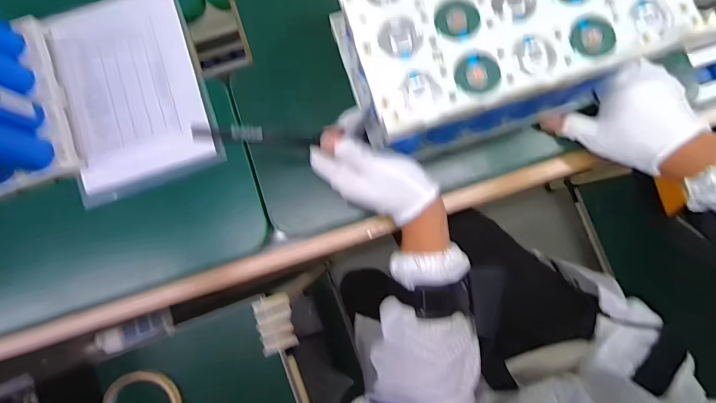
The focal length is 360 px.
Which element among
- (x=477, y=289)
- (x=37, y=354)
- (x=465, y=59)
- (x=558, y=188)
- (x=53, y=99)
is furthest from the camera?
(x=558, y=188)

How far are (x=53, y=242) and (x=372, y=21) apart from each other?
2.038 ft

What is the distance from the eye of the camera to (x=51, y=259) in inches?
23.27

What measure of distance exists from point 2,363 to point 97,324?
0.450 ft

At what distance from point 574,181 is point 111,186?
1.133 m

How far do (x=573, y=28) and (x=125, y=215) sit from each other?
73.4 centimetres

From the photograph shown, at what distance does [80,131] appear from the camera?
0.404 m

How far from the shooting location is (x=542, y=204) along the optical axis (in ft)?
3.989

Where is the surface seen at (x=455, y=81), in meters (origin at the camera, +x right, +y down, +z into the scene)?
(0.068, -0.084, 0.253)

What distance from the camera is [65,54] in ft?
1.347

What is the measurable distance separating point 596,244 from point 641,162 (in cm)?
83.5

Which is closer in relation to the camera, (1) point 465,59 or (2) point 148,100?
(1) point 465,59

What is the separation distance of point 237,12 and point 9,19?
23.8 centimetres

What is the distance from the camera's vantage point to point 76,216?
0.579 metres

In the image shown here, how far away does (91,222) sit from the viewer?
61.5cm

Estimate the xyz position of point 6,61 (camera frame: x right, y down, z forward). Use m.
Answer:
(-0.363, -0.144, 0.373)

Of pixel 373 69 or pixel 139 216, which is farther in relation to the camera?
pixel 139 216

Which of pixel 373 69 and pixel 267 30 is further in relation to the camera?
pixel 267 30

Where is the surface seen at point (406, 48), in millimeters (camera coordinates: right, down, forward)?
(35, -109, 257)

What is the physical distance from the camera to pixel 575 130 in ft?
1.238

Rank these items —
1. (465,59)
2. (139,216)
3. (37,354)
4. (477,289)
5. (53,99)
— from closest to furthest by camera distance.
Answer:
1. (465,59)
2. (477,289)
3. (53,99)
4. (37,354)
5. (139,216)

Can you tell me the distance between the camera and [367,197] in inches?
13.07

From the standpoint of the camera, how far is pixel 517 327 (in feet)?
1.695
